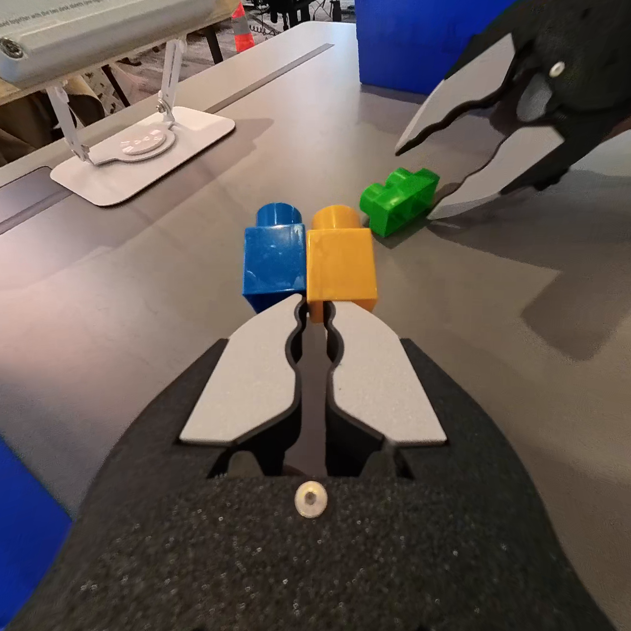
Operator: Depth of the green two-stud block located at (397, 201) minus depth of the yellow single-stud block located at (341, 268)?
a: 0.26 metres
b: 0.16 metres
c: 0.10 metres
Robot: c: 0.10 metres
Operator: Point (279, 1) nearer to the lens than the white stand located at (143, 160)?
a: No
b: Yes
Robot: a: No
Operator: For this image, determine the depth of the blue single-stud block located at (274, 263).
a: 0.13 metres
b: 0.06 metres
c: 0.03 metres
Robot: a: 0.13 metres
